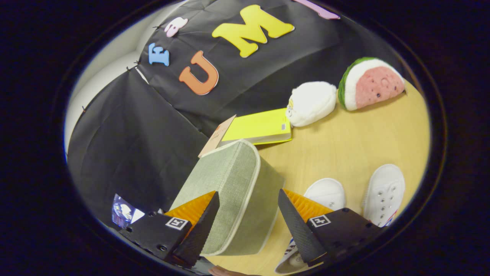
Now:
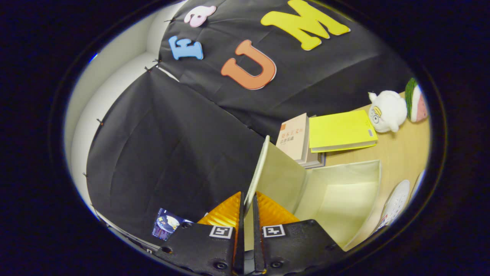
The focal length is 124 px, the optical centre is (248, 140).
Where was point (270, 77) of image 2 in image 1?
[213, 84]
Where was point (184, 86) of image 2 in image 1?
[151, 88]
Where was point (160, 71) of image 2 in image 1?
[136, 72]
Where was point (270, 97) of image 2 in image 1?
[213, 101]
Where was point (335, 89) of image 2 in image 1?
[270, 91]
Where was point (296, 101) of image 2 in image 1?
[235, 105]
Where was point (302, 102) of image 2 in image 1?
[241, 106]
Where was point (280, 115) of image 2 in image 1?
[222, 119]
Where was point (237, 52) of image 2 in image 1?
[192, 61]
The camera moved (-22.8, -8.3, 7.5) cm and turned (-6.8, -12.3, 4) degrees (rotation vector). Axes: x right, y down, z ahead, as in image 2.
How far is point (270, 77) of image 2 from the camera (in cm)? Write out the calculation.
Same point in image 1: (213, 84)
Lens distortion: too large to triangulate
Estimated depth ≈ 59.2 cm
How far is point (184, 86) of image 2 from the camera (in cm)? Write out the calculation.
Same point in image 1: (151, 88)
Lens distortion: too large to triangulate
Estimated depth ≈ 78.4 cm
